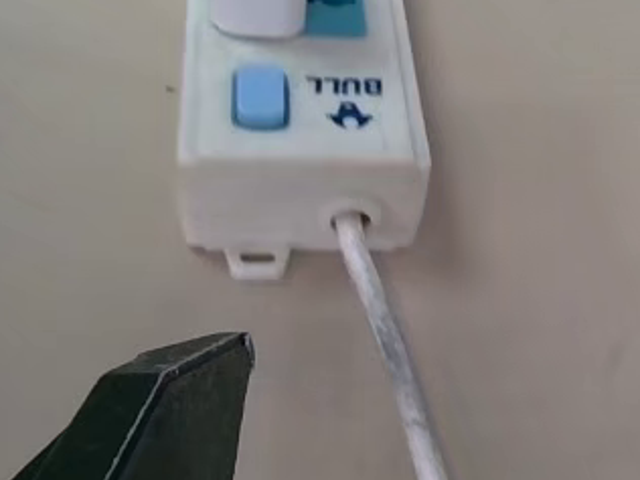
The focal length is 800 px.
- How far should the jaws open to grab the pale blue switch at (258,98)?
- 1 cm
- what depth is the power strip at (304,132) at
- 17 cm
